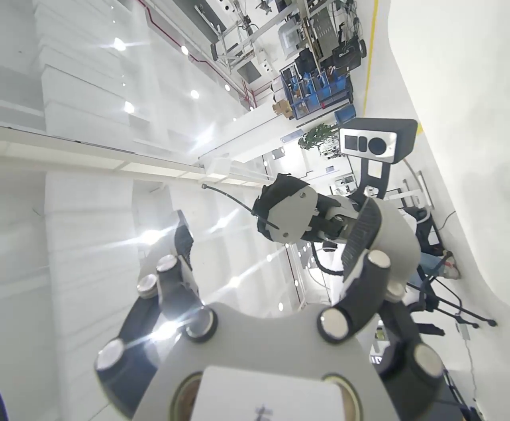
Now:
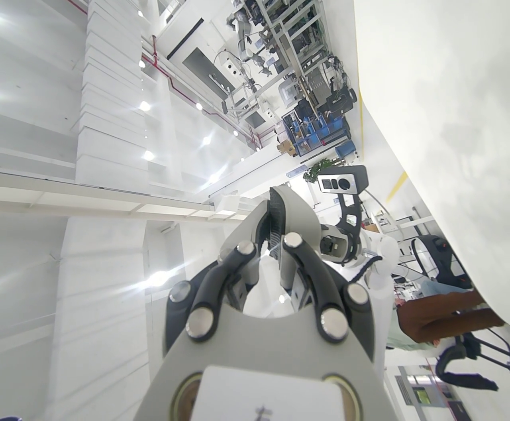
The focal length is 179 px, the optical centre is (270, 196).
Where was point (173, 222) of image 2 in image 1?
[161, 183]
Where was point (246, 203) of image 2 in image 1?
[238, 168]
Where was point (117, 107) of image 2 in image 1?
[84, 42]
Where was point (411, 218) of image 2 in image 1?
[399, 190]
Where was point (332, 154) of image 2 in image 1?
[330, 119]
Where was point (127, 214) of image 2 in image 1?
[111, 172]
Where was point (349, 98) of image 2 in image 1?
[358, 52]
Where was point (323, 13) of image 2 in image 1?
out of view
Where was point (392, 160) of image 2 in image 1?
hidden
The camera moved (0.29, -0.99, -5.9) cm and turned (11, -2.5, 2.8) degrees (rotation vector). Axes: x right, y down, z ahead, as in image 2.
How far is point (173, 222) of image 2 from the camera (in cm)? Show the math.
Same point in image 1: (161, 183)
Lens distortion: small
With the camera's turn undone = (161, 183) rotated by (-11, 2.5, -2.8) degrees = (171, 222)
Shift in x = 171 - 173 = -2 px, too small to triangulate
Depth ≈ 483.9 cm
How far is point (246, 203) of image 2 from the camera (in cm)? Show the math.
Same point in image 1: (238, 168)
Lens distortion: small
With the camera's turn undone = (238, 168) rotated by (-11, 2.5, -2.8) degrees = (246, 204)
Shift in y = 204 - 203 = 1 px, too small to triangulate
Depth ≈ 657.2 cm
